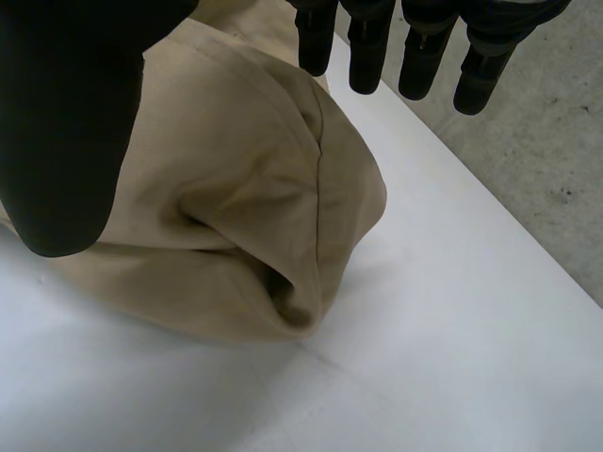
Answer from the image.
need distance pixel [567, 249] to pixel [429, 272]
(Unit: centimeters)
Answer: About 36.2 cm, straight-line.
distance camera pixel [562, 377]
(Unit: centimeters)
Answer: Roughly 32.7 cm from the viewpoint.
How far into the scene is pixel [566, 346], counting from the camera (centimeters)?
Answer: It's about 37.6 cm away.
Give the 3D distance separating pixel [562, 377] and pixel [525, 53]. (Unit: centimeters)
Answer: The distance is about 46.9 cm.
Which object lies further away from the lens, pixel [514, 248] or pixel [429, 272]?
Answer: Pixel [514, 248], I'd say.
Pixel [525, 53] — depth (centimeters)?
Answer: 55.6 cm, roughly.
